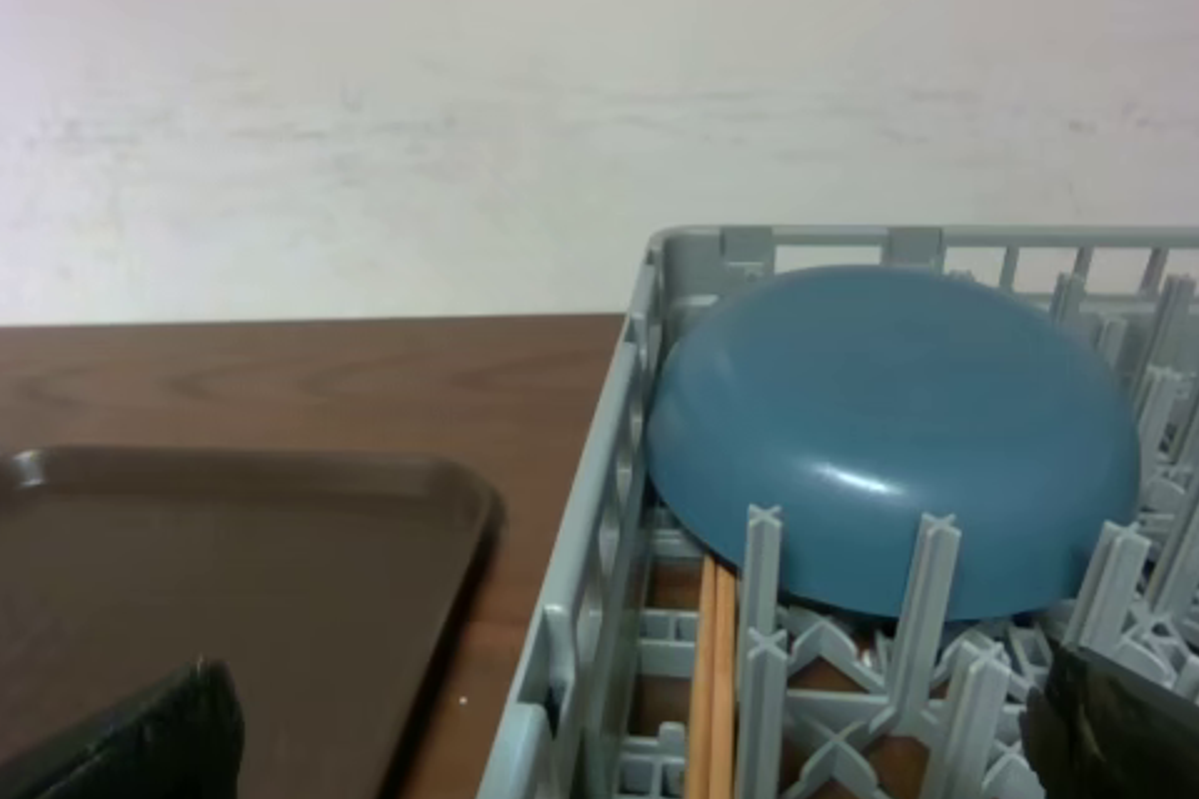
1. Suppose a fan blew on the blue dish located at (x=883, y=395) from the side that faces away from the centre of the picture. Which way would it get pushed, left or right?
left
2. Suppose the blue dish located at (x=883, y=395) gets nudged to the left in the picture; would it end up more centred?
yes
